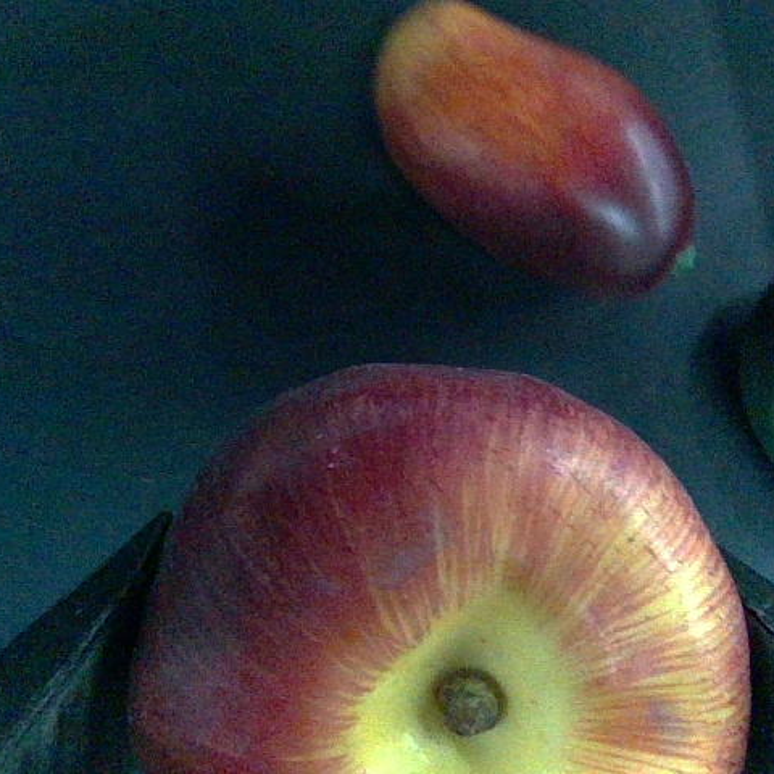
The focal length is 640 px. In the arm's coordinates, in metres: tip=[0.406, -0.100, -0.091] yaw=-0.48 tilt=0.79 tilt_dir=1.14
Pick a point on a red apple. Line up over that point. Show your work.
Red apple: at (439, 565)
Going straight down, the gripper lands at: (416, 538)
Offset right in the picture ≈ 0.001 m
Offset up in the picture ≈ -0.005 m
Picture right, in the arm's axes = (cos(yaw), sin(yaw)) = (cos(-0.48), sin(-0.48)) = (0.887, -0.462)
Picture up, in the arm's axes = (-sin(yaw), cos(yaw)) = (0.462, 0.887)
Move = offset right × picture right + offset up × picture up = 0.001 × (0.887, -0.462) + (-0.005) × (0.462, 0.887) = (-0.001, -0.005) m
Goal = tip + move = (0.406, -0.100) + (-0.001, -0.005) = (0.405, -0.105) m
Distance to move = √((-0.001)² + (-0.005)²) = 0.005 m
Lined up to begin with (within 0.02 m)? 0.005 < 0.02, so yes
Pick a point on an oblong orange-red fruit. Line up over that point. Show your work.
Oblong orange-red fruit: at (536, 145)
Going straight down, the gripper lands at: (416, 538)
Offset right in the picture ≈ 0.036 m
Offset up in the picture ≈ 0.109 m
Picture right, in the arm's axes = (cos(yaw), sin(yaw)) = (cos(-0.48), sin(-0.48)) = (0.887, -0.462)
Picture up, in the arm's axes = (-sin(yaw), cos(yaw)) = (0.462, 0.887)
Move = offset right × picture right + offset up × picture up = 0.036 × (0.887, -0.462) + 0.109 × (0.462, 0.887) = (0.082, 0.080) m
Goal = tip + move = (0.406, -0.100) + (0.082, 0.080) = (0.488, -0.020) m
Distance to move = √(0.082² + 0.080²) = 0.115 m
Lined up to begin with (within 0.02 m)? 0.115 ≥ 0.02, so no
